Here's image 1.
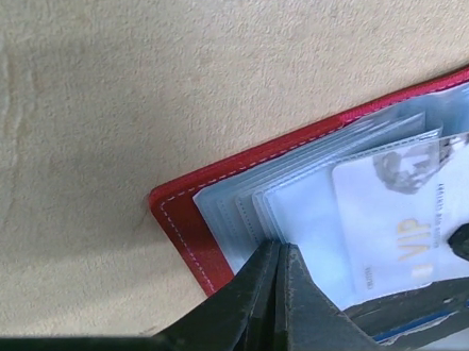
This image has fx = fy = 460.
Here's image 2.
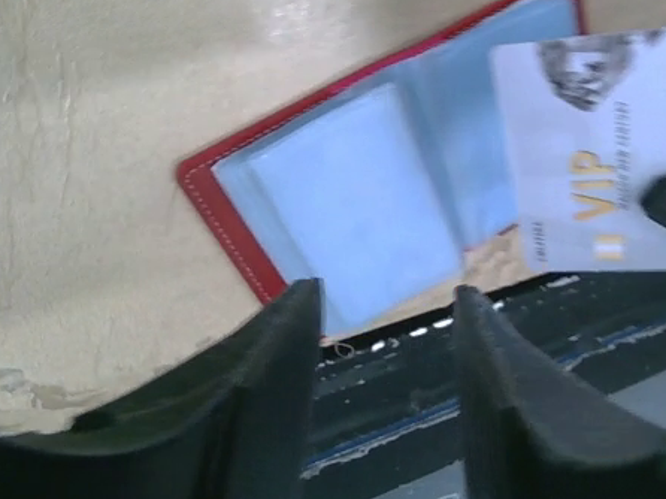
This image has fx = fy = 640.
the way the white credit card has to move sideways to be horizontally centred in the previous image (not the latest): left.
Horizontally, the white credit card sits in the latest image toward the right.
